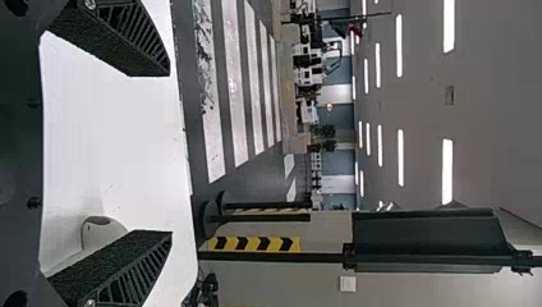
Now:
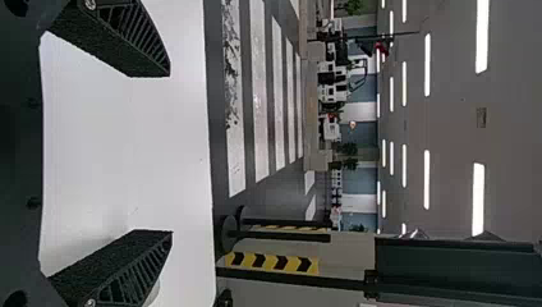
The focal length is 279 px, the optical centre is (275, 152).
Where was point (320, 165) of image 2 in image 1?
[299, 148]
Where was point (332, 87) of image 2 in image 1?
[308, 70]
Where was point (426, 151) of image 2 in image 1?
[399, 131]
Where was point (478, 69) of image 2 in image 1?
[446, 49]
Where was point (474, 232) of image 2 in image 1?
[444, 202]
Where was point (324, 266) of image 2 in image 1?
[304, 244]
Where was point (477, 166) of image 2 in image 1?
[446, 143]
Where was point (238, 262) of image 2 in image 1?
[221, 246]
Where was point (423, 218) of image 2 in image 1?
[398, 194]
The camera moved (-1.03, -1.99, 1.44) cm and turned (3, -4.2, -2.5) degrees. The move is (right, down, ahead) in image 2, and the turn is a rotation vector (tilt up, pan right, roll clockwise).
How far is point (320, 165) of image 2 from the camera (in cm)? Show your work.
Same point in image 1: (299, 148)
Lens distortion: small
Without the rotation = (299, 148) rotated by (-3, 4.2, 2.5) degrees = (320, 164)
Disparity in y = 164 - 165 = -1 px, too small to triangulate
Depth by eye ≈ 668.3 cm
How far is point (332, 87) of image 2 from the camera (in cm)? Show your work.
Same point in image 1: (308, 70)
Lens distortion: small
Without the rotation = (308, 70) rotated by (-3, 4.2, 2.5) degrees = (332, 87)
Disparity in x = 332 - 332 = 0 px, too small to triangulate
Depth by eye ≈ 890.8 cm
